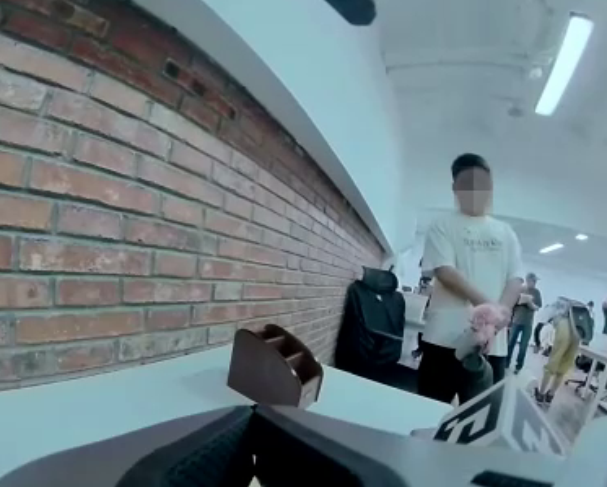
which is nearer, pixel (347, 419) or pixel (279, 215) pixel (347, 419)
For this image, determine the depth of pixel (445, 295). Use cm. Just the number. 106.9
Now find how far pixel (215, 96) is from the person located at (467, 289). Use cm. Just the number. 111.9
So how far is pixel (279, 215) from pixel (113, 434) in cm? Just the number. 73.1
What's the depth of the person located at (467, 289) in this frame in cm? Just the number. 96.7
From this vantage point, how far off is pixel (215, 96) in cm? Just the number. 53.3
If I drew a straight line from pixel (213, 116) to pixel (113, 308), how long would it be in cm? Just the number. 47.5
